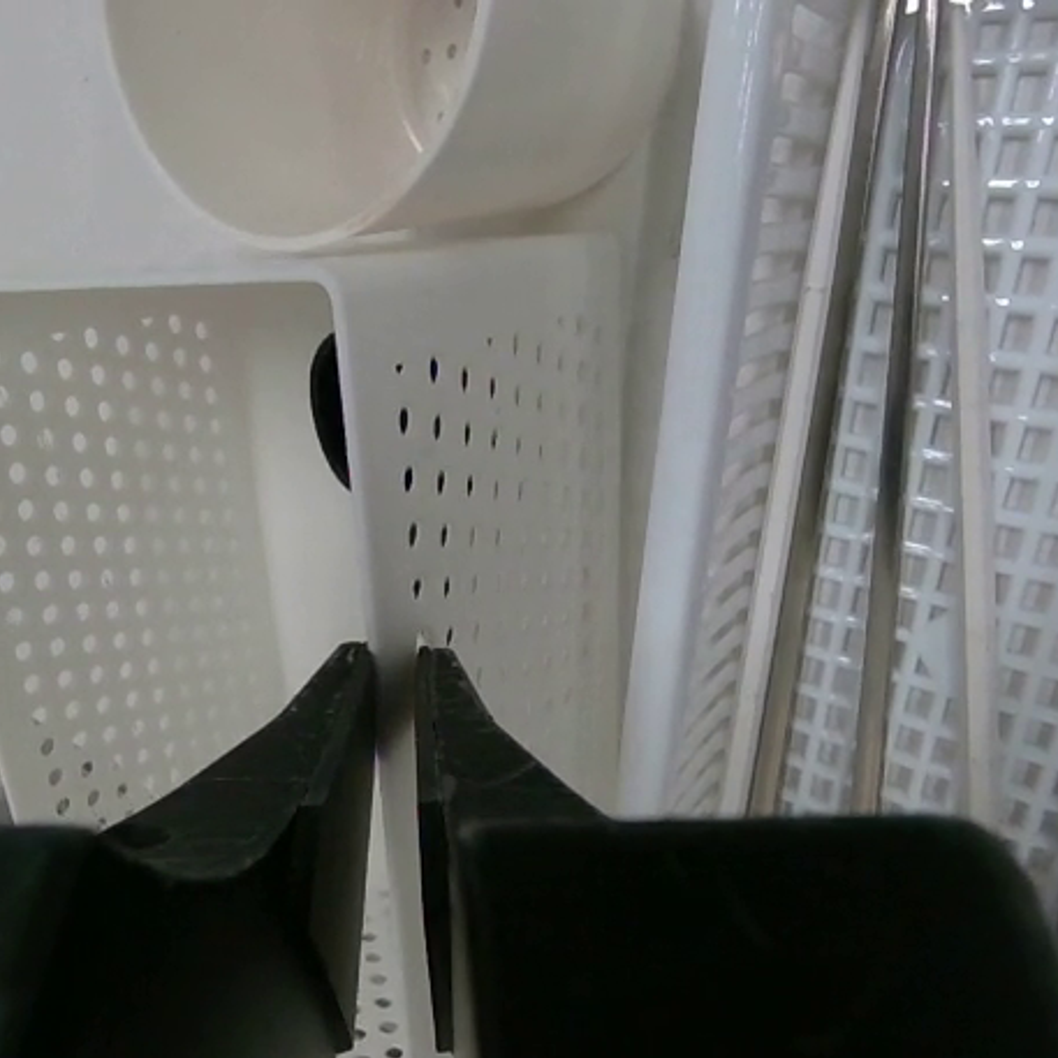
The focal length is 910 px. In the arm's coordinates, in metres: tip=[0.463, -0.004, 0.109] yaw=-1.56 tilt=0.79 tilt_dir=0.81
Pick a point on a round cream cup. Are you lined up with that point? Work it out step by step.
Round cream cup: pixel (378, 119)
Spot straight below the gripper: (484, 609)
Offset right in the picture ≈ -0.054 m
Offset up in the picture ≈ 0.090 m
Picture right, in the arm's axes = (cos(yaw), sin(yaw)) = (cos(-1.56), sin(-1.56)) = (0.011, -1.000)
Picture up, in the arm's axes = (-sin(yaw), cos(yaw)) = (1.000, 0.011)
Move = offset right · picture right + offset up · picture up = -0.054 · (0.011, -1.000) + 0.090 · (1.000, 0.011) = (0.089, 0.055) m
New position = tip + move = (0.463, -0.004) + (0.089, 0.055) = (0.552, 0.051) m
Length of the move = √(0.089² + 0.055²) = 0.105 m
Lined up (within 0.02 m)? 0.105 ≥ 0.02, so no
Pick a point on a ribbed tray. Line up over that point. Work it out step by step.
Ribbed tray: pixel (1047, 533)
Spot straight below the gripper: (484, 609)
Offset right in the picture ≈ 0.084 m
Offset up in the picture ≈ 0.014 m
Picture right, in the arm's axes = (cos(yaw), sin(yaw)) = (cos(-1.56), sin(-1.56)) = (0.011, -1.000)
Picture up, in the arm's axes = (-sin(yaw), cos(yaw)) = (1.000, 0.011)
Move = offset right · picture right + offset up · picture up = 0.084 · (0.011, -1.000) + 0.014 · (1.000, 0.011) = (0.015, -0.084) m
New position = tip + move = (0.463, -0.004) + (0.015, -0.084) = (0.478, -0.088) m
Length of the move = √(0.015² + (-0.084)²) = 0.085 m
Lined up before moving (within 0.02 m)? 0.085 ≥ 0.02, so no
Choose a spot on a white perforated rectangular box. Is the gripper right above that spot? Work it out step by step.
White perforated rectangular box: pixel (100, 533)
Spot straight below the gripper: (484, 609)
Offset right in the picture ≈ -0.121 m
Offset up in the picture ≈ -0.009 m (measured in the arm's xy plane; from this camera angle, the point appears above the landing spot)
Picture right, in the arm's axes = (cos(yaw), sin(yaw)) = (cos(-1.56), sin(-1.56)) = (0.011, -1.000)
Picture up, in the arm's axes = (-sin(yaw), cos(yaw)) = (1.000, 0.011)
Move = offset right · picture right + offset up · picture up = -0.121 · (0.011, -1.000) + (-0.009) · (1.000, 0.011) = (-0.010, 0.121) m
New position = tip + move = (0.463, -0.004) + (-0.010, 0.121) = (0.453, 0.117) m
Length of the move = √((-0.010)² + 0.121²) = 0.121 m
Lined up (within 0.02 m)? 0.121 ≥ 0.02, so no
